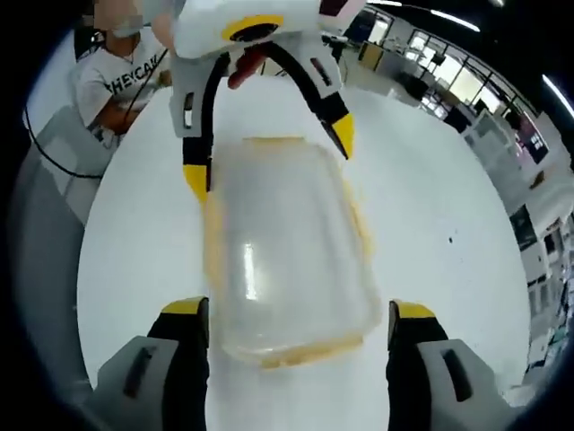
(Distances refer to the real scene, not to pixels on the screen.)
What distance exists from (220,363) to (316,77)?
0.831ft

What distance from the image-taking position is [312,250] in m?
0.201

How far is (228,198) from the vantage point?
21.3 cm

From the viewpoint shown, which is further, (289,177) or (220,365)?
(289,177)

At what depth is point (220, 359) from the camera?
0.132 meters

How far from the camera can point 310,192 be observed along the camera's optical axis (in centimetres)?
23.8

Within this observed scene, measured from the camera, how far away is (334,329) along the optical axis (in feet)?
0.538

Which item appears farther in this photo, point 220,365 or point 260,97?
point 260,97

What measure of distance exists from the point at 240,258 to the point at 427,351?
174mm

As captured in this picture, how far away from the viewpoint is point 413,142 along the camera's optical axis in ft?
1.223

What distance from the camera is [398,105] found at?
1.610 ft

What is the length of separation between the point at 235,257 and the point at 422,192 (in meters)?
0.323

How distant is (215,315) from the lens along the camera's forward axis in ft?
0.499

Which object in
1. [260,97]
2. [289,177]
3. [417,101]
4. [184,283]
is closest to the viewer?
[184,283]

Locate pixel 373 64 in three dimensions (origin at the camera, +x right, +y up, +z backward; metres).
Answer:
(1.888, 3.681, -3.114)

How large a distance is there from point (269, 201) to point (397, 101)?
62.6 centimetres

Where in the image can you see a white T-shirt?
(117,76)

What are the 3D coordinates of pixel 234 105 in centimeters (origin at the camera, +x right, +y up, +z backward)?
(-11.7, 22.2, -31.3)
